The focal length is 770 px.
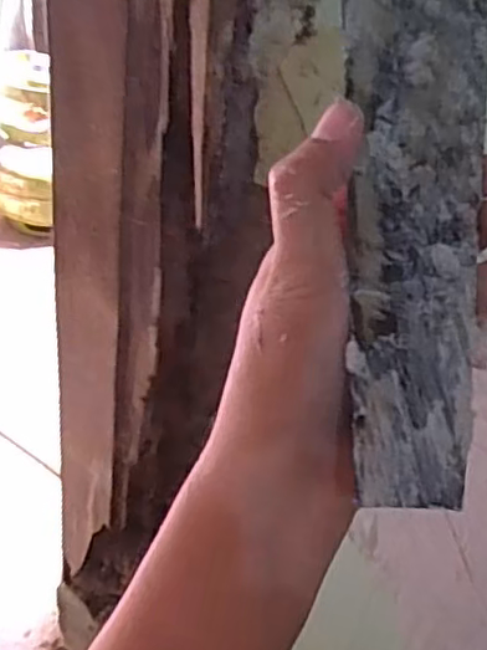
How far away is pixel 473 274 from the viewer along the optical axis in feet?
0.936

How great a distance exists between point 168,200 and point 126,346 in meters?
0.116

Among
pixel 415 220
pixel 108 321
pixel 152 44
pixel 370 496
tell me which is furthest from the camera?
pixel 108 321

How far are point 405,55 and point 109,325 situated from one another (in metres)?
0.294

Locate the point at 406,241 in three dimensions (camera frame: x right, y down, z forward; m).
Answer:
(0.056, -0.028, 0.266)

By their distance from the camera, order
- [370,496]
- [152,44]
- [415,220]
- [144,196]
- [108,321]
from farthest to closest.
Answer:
[108,321] → [144,196] → [152,44] → [415,220] → [370,496]

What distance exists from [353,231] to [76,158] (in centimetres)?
24.9

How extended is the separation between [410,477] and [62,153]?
300 millimetres

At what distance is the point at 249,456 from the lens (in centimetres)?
25.5

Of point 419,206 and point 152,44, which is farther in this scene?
point 152,44

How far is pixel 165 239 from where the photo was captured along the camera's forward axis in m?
0.462

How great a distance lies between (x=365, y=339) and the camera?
9.77 inches

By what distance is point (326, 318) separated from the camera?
9.65 inches

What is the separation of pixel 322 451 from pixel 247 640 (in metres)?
0.075

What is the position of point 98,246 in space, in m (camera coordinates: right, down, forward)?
(-0.091, -0.049, 0.480)

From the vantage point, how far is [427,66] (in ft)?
0.930

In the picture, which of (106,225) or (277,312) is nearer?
(277,312)

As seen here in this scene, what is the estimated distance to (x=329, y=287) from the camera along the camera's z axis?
244 millimetres

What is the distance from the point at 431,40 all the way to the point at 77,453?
44.0 cm

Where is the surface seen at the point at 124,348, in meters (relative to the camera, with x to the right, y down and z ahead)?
(-0.081, 0.016, 0.520)

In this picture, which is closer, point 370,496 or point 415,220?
point 370,496

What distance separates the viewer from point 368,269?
253mm

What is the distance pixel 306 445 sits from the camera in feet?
0.828
